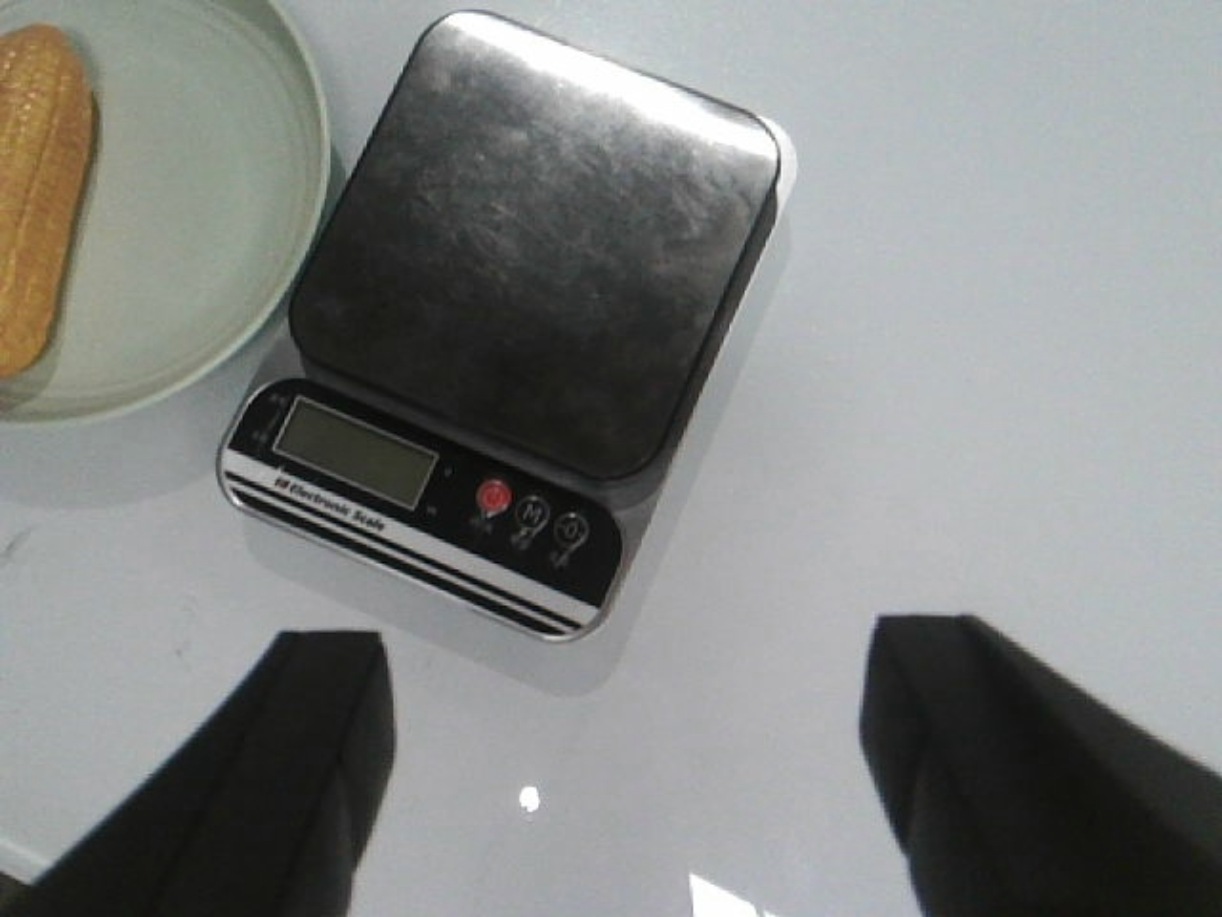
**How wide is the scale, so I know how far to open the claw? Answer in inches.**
Probably around 5.5 inches.

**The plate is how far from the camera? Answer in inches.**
Roughly 14.2 inches from the viewpoint.

